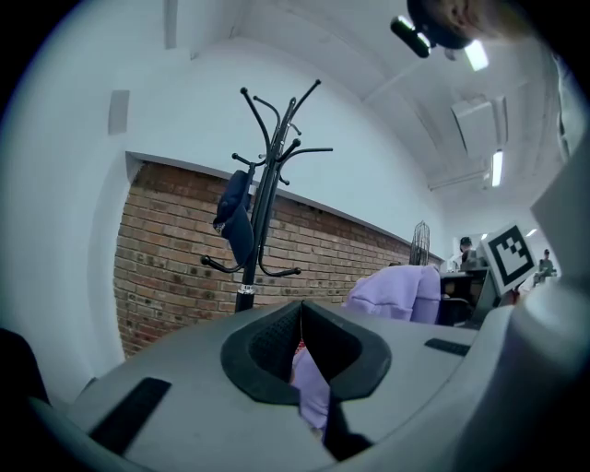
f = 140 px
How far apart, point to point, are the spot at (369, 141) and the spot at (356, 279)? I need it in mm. About 1378 millimetres
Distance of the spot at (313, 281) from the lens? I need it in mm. About 927 millimetres
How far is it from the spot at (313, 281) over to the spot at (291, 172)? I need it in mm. About 716 millimetres
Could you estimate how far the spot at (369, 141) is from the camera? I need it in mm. About 1189 millimetres
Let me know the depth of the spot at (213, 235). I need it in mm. About 681 millimetres
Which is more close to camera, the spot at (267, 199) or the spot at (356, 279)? The spot at (267, 199)
